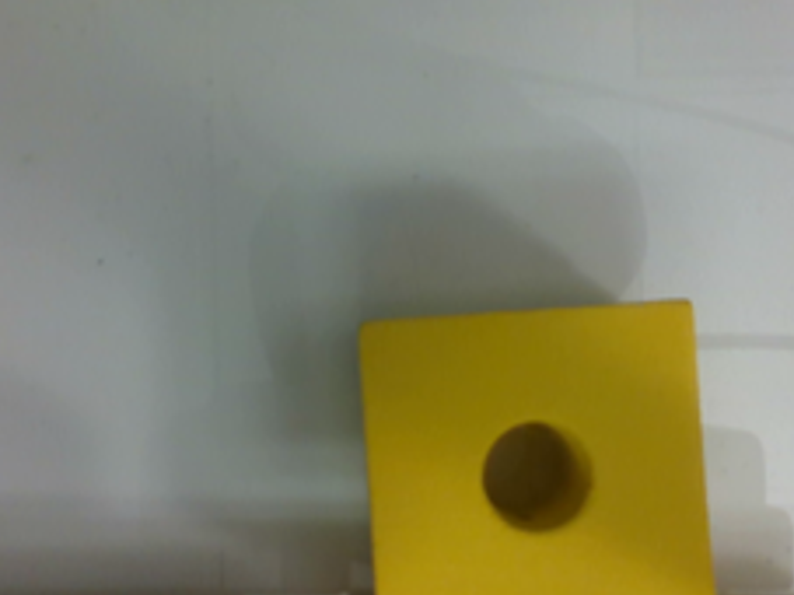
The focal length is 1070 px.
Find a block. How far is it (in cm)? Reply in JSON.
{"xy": [536, 477], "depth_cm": 18.0}
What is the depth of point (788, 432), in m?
0.191
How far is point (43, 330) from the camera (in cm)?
18.5
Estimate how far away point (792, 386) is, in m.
0.191
